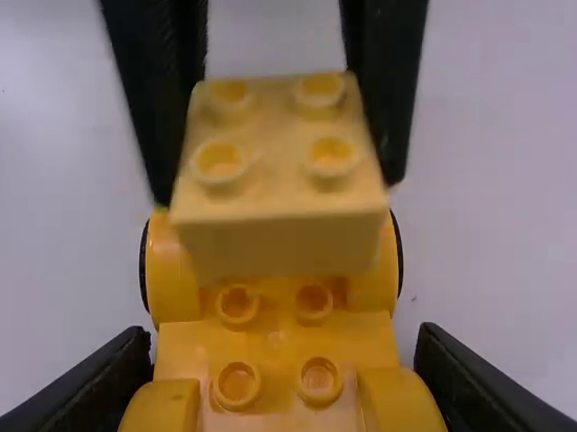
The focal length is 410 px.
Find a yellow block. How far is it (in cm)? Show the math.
Pixel: (281, 194)
Edge pixels: (175, 185), (379, 170)
Size in pixels = √((379 − 175)² + (185 − 170)²) = 205 px
Real size ≈ 3.3 cm
Depth = focal length × real size / size in pixels = 410 × 3.3 / 205 = 6.6 cm
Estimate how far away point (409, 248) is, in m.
0.12
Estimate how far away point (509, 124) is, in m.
0.16
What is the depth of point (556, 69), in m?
0.18
